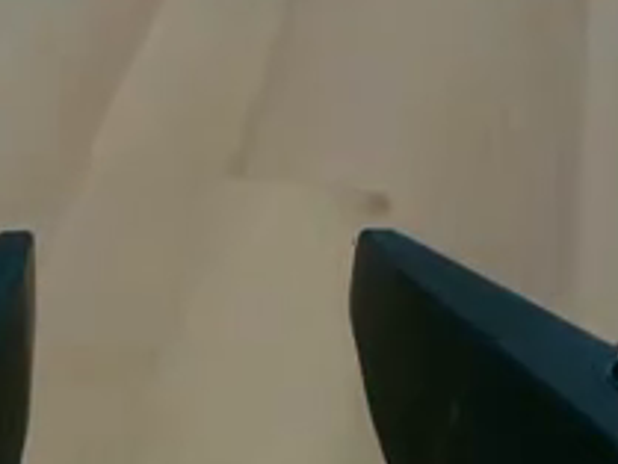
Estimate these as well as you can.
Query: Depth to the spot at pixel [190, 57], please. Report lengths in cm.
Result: 32.8 cm
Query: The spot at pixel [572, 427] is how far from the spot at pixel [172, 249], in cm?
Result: 21.2 cm
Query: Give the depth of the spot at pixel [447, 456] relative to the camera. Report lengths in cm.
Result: 8.9 cm
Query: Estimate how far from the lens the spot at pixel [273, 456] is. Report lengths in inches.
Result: 9.3 in
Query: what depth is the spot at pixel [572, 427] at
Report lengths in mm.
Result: 73 mm
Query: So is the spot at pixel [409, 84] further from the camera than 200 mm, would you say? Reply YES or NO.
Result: YES
